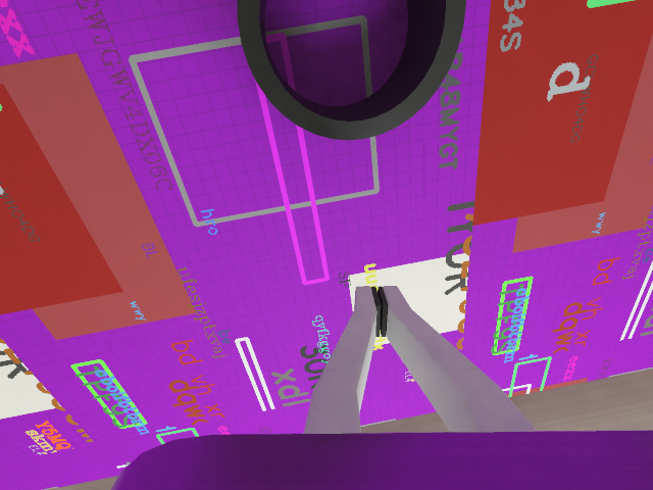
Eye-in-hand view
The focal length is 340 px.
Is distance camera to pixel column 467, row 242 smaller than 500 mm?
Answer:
Yep
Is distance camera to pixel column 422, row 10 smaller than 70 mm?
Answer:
Nope
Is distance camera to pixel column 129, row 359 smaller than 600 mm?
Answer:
Yep
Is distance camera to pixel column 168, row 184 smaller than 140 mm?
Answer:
Nope
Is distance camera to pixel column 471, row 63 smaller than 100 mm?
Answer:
Nope
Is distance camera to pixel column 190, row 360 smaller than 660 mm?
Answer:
Yep
